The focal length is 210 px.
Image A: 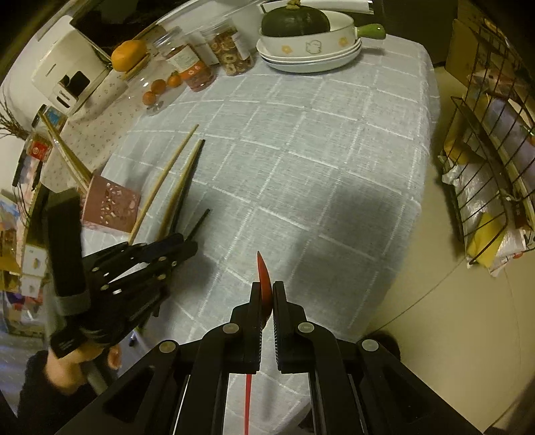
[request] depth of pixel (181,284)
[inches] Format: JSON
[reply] {"result_in": 8.7}
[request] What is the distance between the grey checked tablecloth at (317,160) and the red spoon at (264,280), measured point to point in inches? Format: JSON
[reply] {"result_in": 5.6}
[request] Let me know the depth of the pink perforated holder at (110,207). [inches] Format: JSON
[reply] {"result_in": 8.9}
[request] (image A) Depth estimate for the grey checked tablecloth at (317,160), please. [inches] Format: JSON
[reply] {"result_in": 7.9}
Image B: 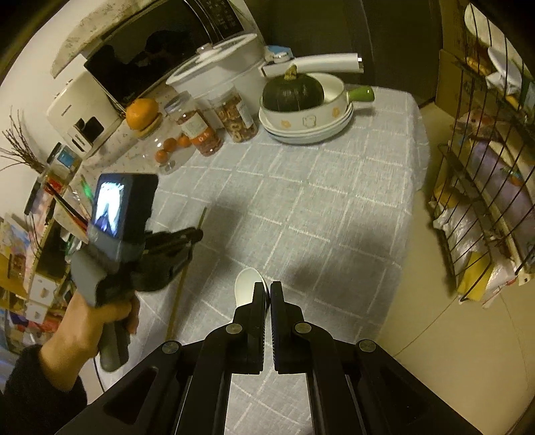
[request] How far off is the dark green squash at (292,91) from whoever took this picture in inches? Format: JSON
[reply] {"result_in": 9.8}
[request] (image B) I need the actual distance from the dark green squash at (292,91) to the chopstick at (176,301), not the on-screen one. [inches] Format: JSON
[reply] {"result_in": 14.3}
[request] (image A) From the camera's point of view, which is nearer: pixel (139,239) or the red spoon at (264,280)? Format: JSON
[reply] {"result": "red spoon at (264,280)"}
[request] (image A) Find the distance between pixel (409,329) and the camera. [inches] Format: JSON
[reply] {"result_in": 12.9}
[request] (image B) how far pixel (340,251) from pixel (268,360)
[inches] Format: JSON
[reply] {"result_in": 6.0}
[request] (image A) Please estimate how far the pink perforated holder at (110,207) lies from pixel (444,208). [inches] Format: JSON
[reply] {"result_in": 25.5}
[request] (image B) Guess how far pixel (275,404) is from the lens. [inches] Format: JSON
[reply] {"result_in": 7.0}
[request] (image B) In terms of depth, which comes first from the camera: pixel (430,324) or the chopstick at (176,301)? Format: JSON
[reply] {"result": "chopstick at (176,301)"}
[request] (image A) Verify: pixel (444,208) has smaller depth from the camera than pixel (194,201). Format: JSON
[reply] {"result": false}
